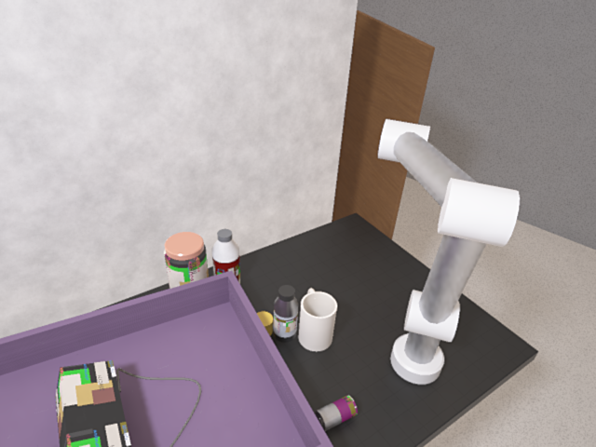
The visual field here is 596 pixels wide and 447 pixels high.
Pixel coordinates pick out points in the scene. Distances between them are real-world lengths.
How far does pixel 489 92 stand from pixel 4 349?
260.7cm

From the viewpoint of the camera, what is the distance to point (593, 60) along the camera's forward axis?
7.122ft

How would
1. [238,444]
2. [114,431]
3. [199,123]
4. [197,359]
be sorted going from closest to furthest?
1. [114,431]
2. [238,444]
3. [197,359]
4. [199,123]

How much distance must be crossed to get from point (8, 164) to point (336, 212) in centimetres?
120.8

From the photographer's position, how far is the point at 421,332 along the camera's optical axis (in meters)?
0.72

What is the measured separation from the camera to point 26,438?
0.67 metres

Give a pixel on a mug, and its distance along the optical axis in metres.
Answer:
(317, 327), 0.788 metres

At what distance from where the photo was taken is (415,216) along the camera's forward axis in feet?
8.99

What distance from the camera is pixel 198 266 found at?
0.86 m

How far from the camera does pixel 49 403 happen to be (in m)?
0.71

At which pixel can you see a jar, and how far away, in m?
(185, 259), 0.835 m

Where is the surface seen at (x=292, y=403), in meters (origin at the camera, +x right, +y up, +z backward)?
(-0.008, -0.282, -0.684)

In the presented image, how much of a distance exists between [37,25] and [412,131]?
0.62 m

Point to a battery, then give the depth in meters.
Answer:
(336, 413), 0.695 meters

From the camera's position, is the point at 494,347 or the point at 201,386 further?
the point at 494,347

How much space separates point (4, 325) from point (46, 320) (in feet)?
0.25

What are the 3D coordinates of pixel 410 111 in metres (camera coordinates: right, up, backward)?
(0.297, 0.297, -1.159)

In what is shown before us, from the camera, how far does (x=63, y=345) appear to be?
77.8 centimetres

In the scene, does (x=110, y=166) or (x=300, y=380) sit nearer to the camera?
(x=300, y=380)

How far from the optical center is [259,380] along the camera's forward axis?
0.77 metres
